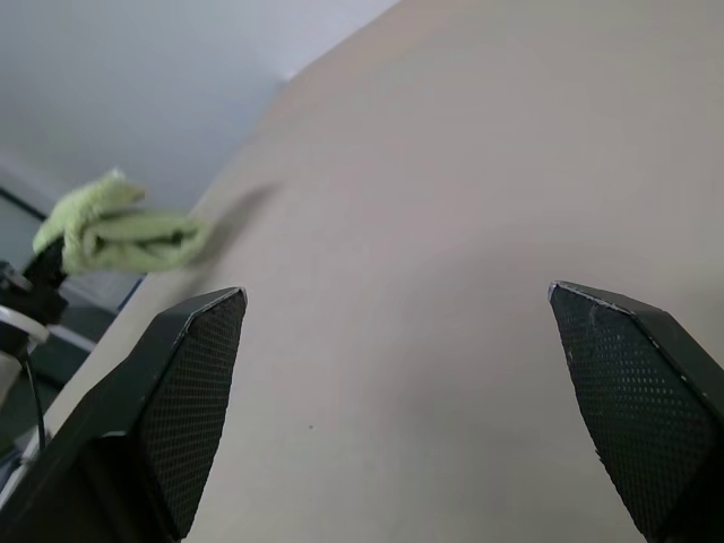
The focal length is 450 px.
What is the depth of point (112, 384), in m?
0.061
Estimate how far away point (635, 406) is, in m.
0.071
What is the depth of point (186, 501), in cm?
6.8
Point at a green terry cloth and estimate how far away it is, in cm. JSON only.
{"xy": [106, 234], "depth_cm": 41.8}
